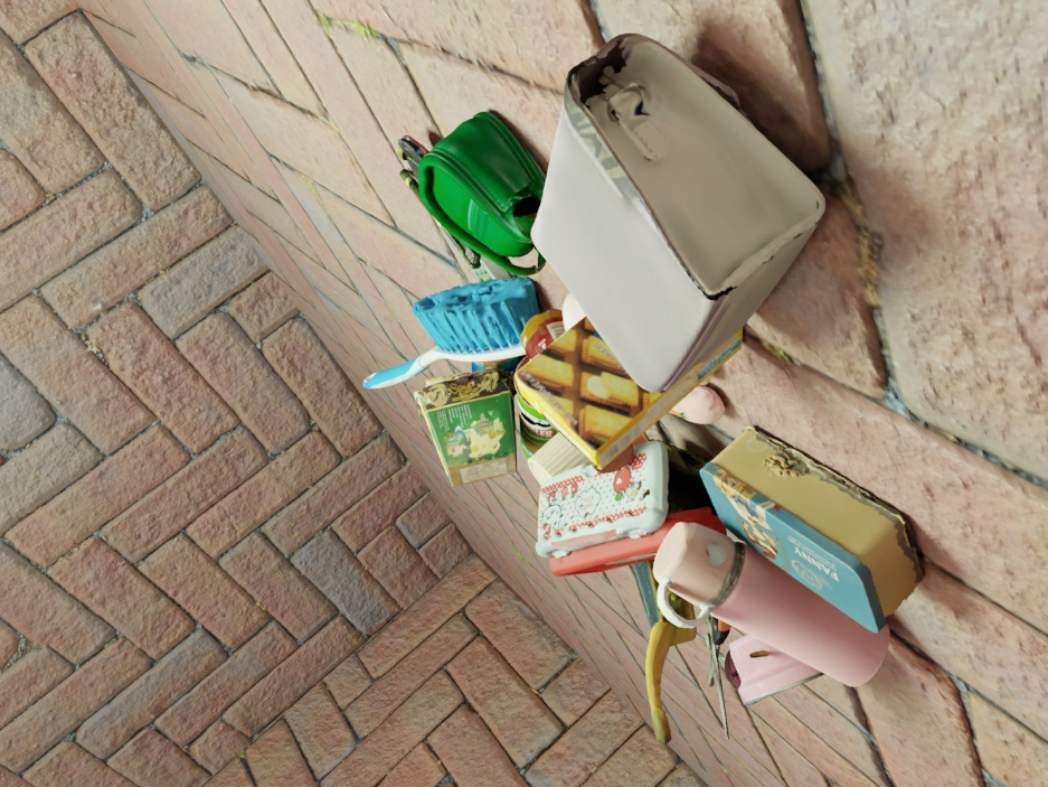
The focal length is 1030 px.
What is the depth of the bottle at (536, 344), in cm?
94.1
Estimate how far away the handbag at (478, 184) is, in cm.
84.2
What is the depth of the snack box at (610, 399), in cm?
71.6
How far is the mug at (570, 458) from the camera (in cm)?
109.9
